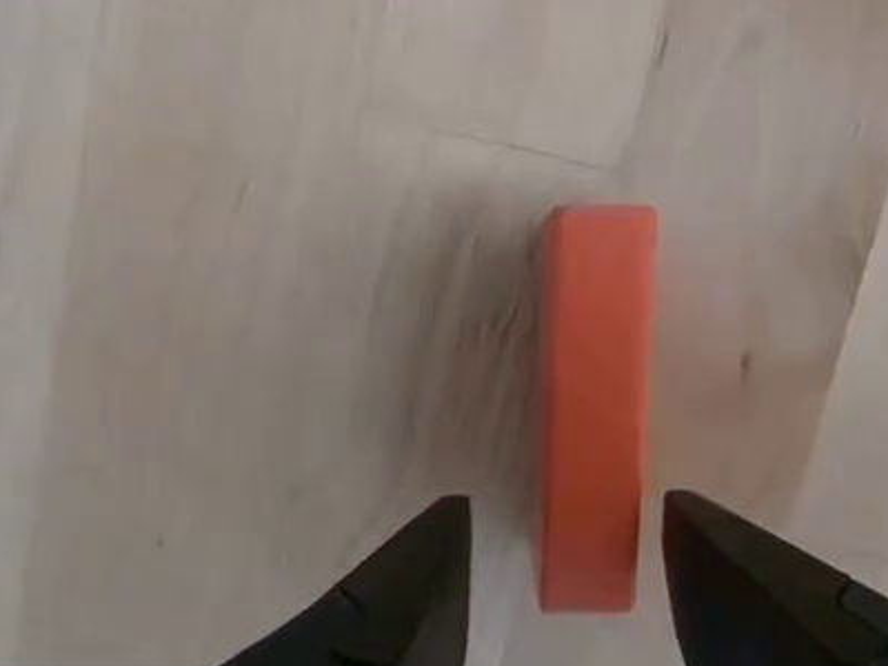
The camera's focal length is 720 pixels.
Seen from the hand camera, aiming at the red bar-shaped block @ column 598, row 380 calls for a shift up.
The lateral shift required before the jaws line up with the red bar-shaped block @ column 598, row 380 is 5 millimetres to the right.
